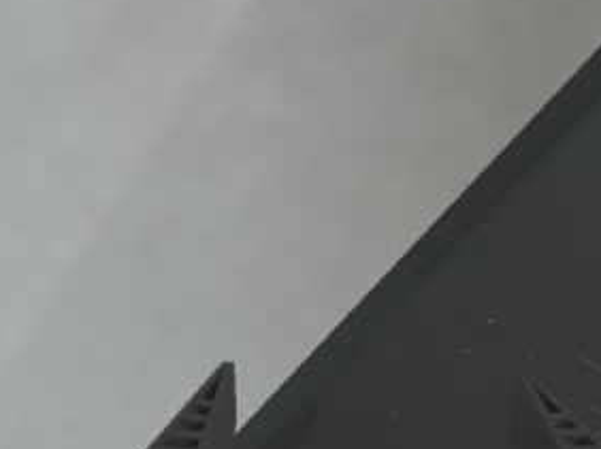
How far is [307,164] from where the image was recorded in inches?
41.82

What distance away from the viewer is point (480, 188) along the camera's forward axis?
18.2 cm

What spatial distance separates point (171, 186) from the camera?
109.7cm

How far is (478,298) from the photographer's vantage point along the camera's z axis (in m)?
0.178

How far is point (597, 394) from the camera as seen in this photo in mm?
189

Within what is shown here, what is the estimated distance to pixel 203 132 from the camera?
41.40 inches

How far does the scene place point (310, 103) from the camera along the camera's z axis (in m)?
1.017

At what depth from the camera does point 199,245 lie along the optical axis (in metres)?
1.143
